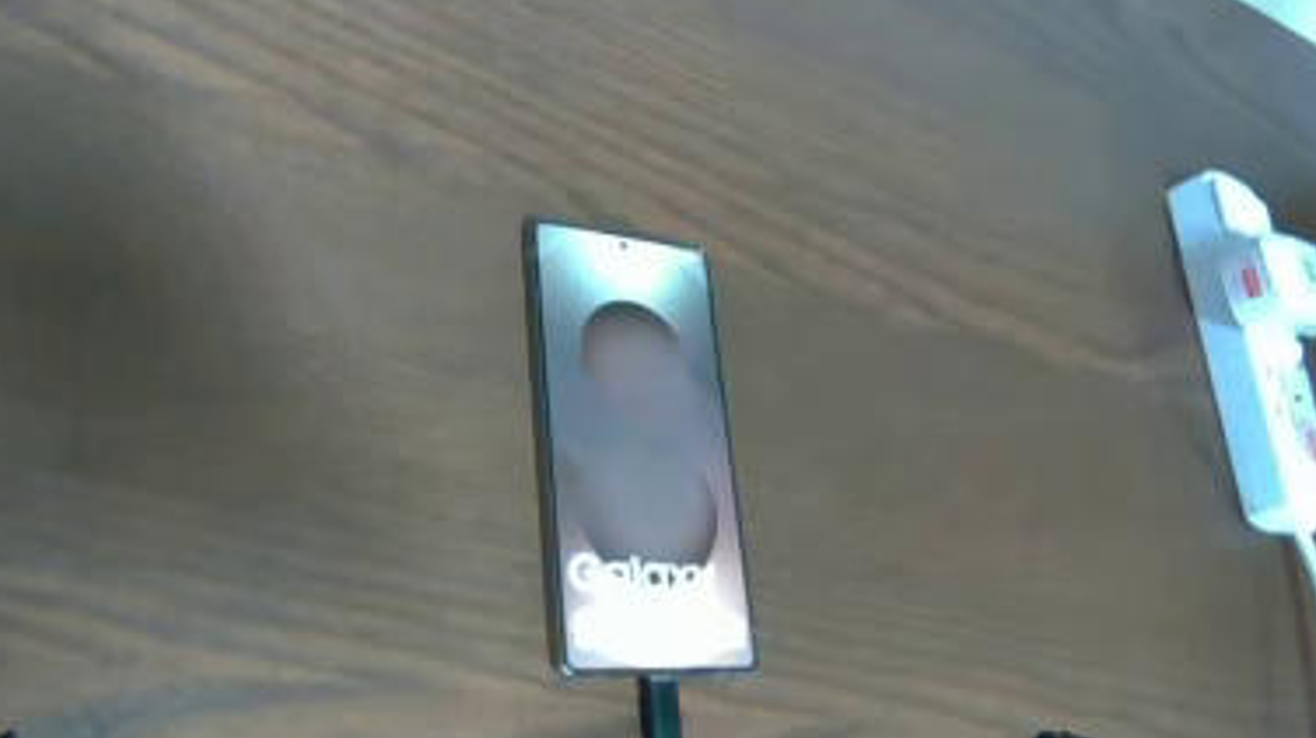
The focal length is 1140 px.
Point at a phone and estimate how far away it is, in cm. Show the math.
Position in the image: (645, 589)
Opposite edges: (623, 236), (654, 672)
Size in the image = sqrt((654 - 623)^2 + (672 - 236)^2) = 437 px
True size ≈ 15.9 cm
Distance = focal length * true size / size in the image = 1140 * 15.9 / 437 = 41.5 cm
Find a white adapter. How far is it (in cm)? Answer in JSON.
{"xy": [1268, 302], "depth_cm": 58.7}
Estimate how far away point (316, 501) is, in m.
0.340
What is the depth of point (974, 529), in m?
0.482
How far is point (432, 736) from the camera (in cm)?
33.5
